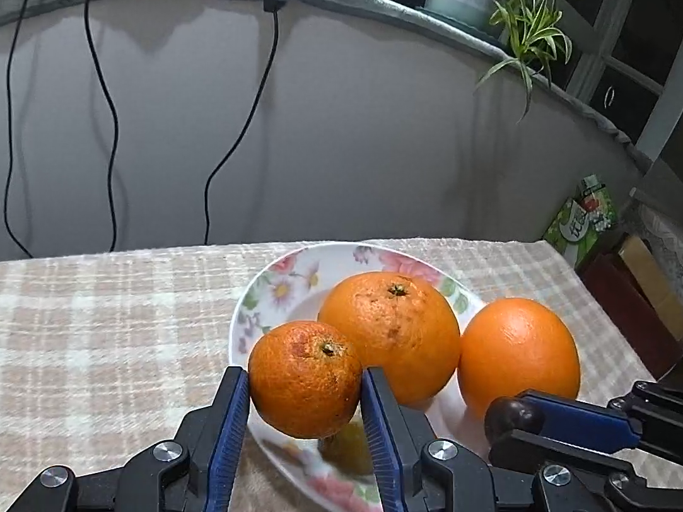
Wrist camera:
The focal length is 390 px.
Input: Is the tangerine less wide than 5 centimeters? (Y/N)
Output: Y
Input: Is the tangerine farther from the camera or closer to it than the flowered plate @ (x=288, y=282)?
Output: closer
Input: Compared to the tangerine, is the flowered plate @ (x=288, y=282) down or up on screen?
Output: up
